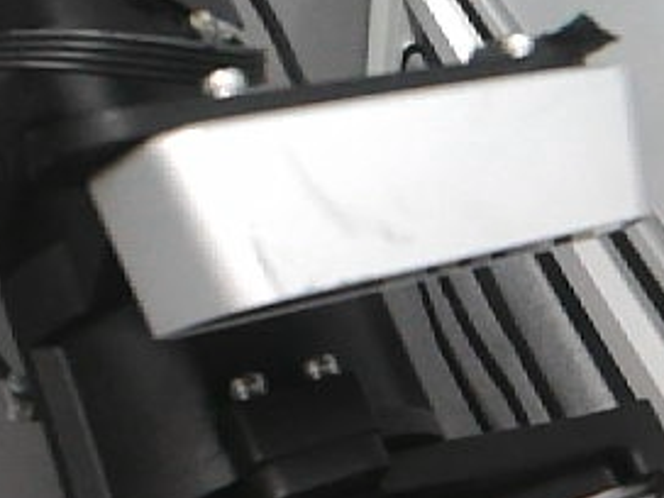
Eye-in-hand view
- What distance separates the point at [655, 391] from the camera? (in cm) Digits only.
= 45
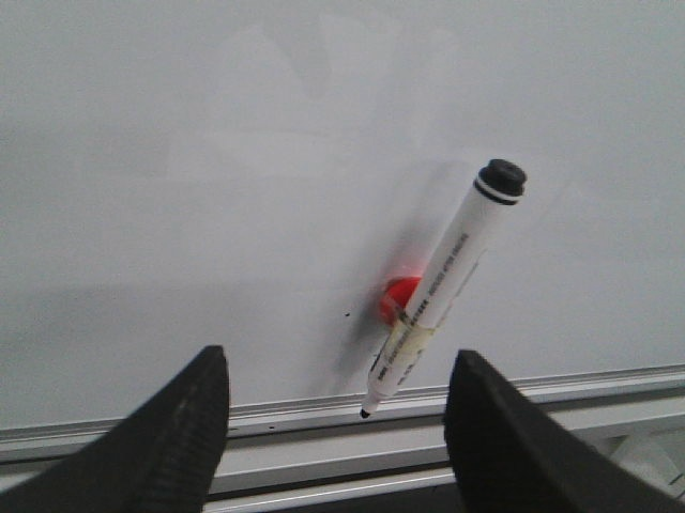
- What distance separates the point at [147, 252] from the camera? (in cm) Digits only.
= 18
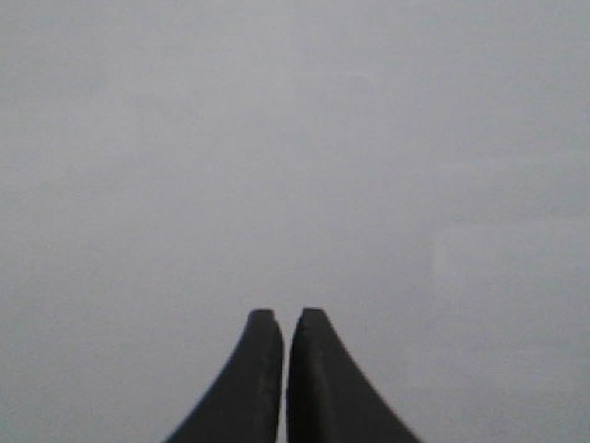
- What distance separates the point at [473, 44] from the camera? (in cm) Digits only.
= 26
